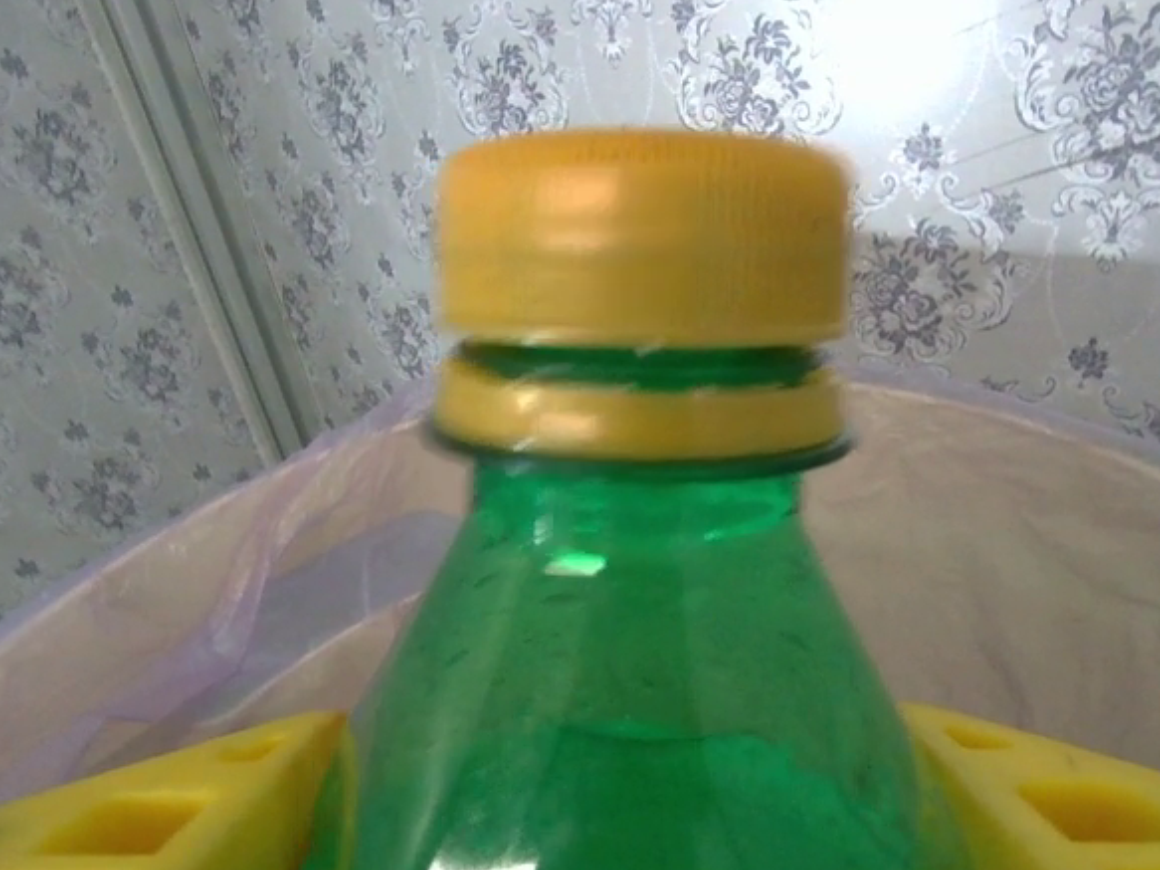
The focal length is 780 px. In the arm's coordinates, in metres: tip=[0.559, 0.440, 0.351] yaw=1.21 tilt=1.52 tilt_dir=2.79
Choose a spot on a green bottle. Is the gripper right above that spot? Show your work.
Green bottle: at (629, 719)
Going straight down, the gripper lands at: (612, 745)
Gap right in the picture ≈ 0.004 m
Gap up in the picture ≈ -0.018 m (as if seen from straight overhead; perspective puts the point's pixel above the landing spot)
Picture right, in the arm's axes = (cos(yaw), sin(yaw)) = (cos(1.21), sin(1.21)) = (0.353, 0.936)
Picture up, in the arm's axes = (-sin(yaw), cos(yaw)) = (-0.936, 0.353)
Move = gap right × picture right + gap up × picture up = 0.004 × (0.353, 0.936) + (-0.018) × (-0.936, 0.353) = (0.018, -0.003) m
Target = tip + move = (0.559, 0.440) + (0.018, -0.003) = (0.577, 0.437) m
Length of the move = √(0.018² + (-0.003)²) = 0.018 m
Lined up (within 0.02 m)? 0.018 < 0.02, so yes
